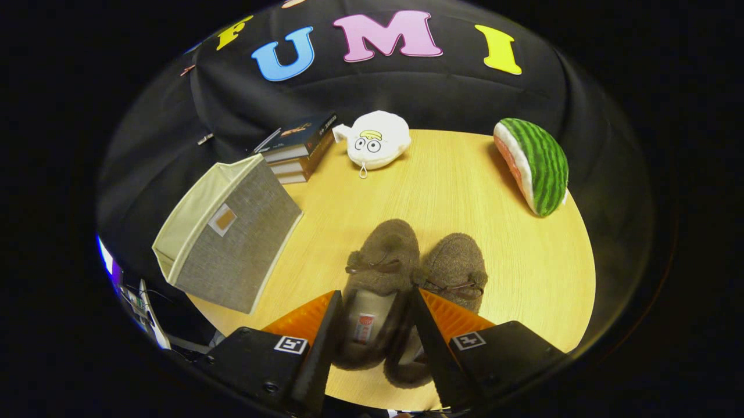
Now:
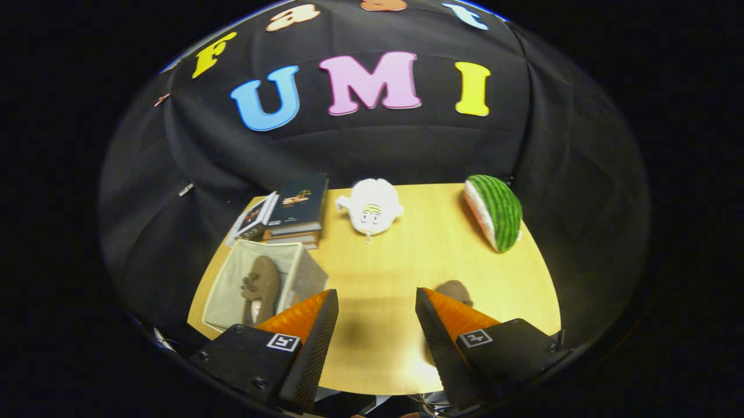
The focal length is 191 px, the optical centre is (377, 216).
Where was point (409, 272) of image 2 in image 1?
[407, 216]
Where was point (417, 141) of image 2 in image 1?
[441, 88]
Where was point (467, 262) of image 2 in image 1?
[489, 216]
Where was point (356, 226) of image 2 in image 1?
[351, 155]
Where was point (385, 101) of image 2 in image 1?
[402, 49]
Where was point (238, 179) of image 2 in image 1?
[255, 127]
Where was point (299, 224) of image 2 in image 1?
[285, 150]
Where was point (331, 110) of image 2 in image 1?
[346, 58]
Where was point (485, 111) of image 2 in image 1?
[517, 70]
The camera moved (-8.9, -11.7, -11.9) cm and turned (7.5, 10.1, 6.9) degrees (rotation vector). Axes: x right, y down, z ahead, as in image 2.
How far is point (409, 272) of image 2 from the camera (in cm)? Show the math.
Match in image 1: (407, 216)
Lens distortion: too large to triangulate
Depth ~ 45.2 cm
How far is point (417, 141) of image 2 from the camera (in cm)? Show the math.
Match in image 1: (441, 88)
Lens distortion: too large to triangulate
Depth ~ 71.5 cm
